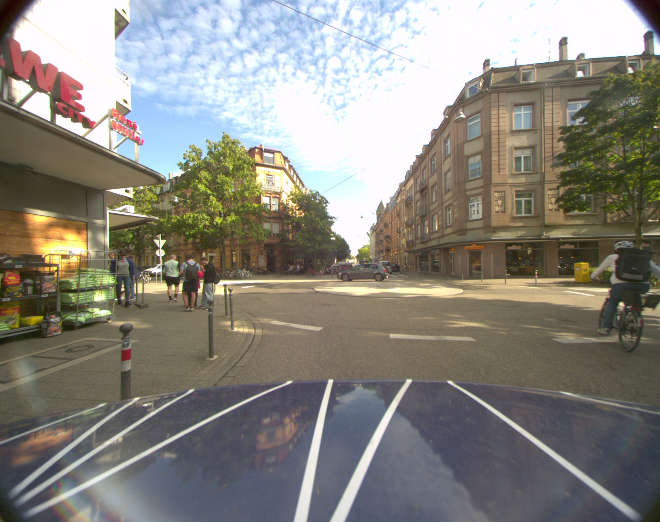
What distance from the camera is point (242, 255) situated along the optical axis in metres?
34.6

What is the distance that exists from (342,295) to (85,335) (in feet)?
26.8

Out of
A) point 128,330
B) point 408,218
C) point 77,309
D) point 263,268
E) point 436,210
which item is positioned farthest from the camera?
point 408,218

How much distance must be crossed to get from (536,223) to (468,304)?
52.9 feet

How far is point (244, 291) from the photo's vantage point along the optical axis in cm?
1339

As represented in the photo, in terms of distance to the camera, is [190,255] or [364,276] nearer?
[364,276]

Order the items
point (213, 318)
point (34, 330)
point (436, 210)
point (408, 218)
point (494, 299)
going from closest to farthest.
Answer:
point (34, 330) → point (213, 318) → point (494, 299) → point (436, 210) → point (408, 218)

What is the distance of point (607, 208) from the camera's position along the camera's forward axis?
643 inches

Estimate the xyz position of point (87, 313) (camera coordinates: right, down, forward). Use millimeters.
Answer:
(-6028, 1227, 5737)

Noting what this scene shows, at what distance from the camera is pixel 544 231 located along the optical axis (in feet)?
60.7

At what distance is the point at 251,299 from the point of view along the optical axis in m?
10.5

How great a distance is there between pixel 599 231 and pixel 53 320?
30.2 metres

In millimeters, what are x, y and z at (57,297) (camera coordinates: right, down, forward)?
(-5706, 703, 4826)

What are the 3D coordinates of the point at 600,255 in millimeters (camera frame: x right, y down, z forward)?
(20926, -623, 18020)

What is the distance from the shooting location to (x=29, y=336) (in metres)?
4.36

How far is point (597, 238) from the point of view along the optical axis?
55.9 ft

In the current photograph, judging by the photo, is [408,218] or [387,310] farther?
[408,218]

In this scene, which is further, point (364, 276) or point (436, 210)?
point (436, 210)

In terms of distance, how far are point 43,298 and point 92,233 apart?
6.88 feet

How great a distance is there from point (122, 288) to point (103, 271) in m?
1.17

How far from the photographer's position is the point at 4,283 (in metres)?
4.05

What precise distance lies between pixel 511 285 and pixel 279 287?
15289mm

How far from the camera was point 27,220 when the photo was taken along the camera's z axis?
4.77m
